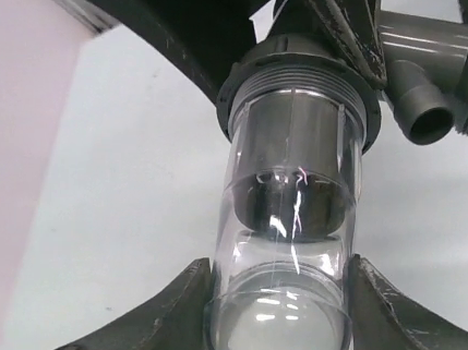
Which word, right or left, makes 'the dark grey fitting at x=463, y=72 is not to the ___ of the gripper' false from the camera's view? right
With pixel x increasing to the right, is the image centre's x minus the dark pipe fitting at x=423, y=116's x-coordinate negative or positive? negative
